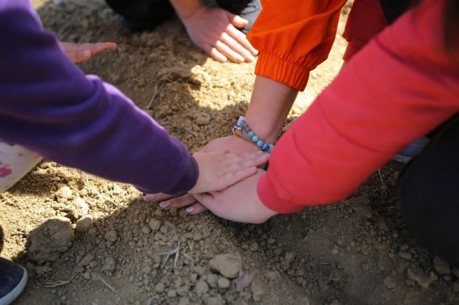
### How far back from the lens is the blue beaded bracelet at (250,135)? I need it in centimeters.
around 96.0 cm

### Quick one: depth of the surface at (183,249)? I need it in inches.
around 33.7 in

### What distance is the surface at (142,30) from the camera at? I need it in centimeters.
around 121.4 cm

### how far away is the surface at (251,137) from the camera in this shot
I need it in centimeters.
around 95.9 cm

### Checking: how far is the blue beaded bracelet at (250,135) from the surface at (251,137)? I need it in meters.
around 0.004 m

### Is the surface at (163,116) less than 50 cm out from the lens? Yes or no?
no

